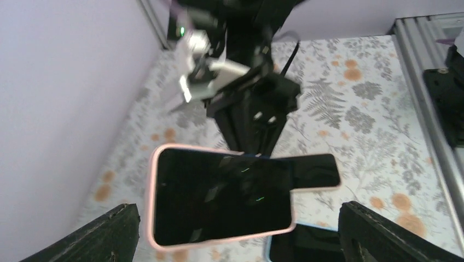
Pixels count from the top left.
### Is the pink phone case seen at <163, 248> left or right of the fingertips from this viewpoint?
left

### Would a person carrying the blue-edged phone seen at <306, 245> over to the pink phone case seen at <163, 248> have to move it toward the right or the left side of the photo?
left

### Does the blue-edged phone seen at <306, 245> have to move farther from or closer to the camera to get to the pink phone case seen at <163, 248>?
closer

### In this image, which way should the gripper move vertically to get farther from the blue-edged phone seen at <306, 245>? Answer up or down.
up

